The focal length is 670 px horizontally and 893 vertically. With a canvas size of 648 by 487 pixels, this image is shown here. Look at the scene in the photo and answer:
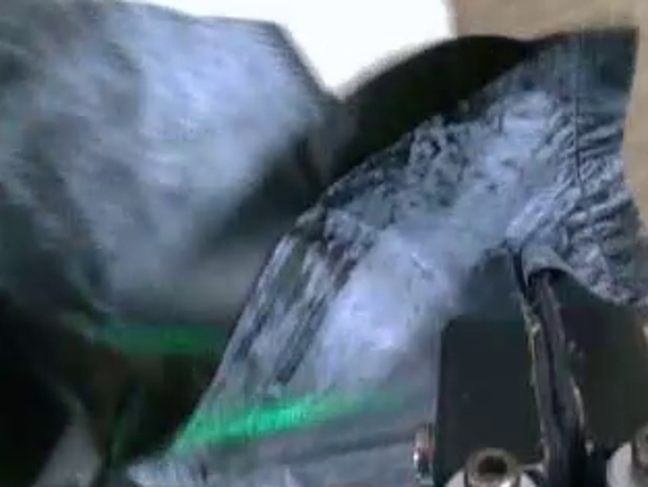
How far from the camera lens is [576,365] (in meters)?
0.105

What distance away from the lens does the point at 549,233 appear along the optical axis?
5.57 inches

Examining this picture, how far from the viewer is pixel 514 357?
0.367ft

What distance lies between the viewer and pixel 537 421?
3.85 inches

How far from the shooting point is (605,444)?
90 millimetres

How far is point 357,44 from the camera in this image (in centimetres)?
34.4

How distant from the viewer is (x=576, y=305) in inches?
4.74

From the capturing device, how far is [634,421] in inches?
3.67

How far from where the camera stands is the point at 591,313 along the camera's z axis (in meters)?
0.116
